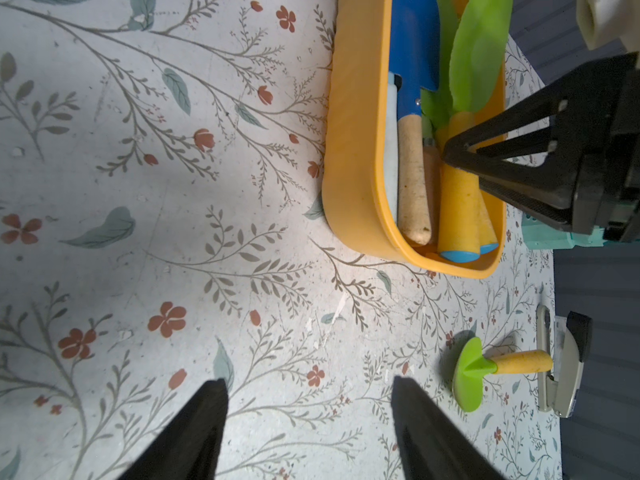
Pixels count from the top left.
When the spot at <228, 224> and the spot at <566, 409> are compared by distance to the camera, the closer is the spot at <228, 224>.
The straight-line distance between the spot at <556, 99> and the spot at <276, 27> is 17.9 cm.
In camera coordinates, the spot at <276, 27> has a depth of 18.2 cm.
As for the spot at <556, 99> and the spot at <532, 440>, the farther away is the spot at <532, 440>.
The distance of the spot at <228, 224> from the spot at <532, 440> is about 52.9 cm.
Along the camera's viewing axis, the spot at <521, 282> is 42.8 cm out.
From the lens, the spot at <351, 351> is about 20.6 cm away.
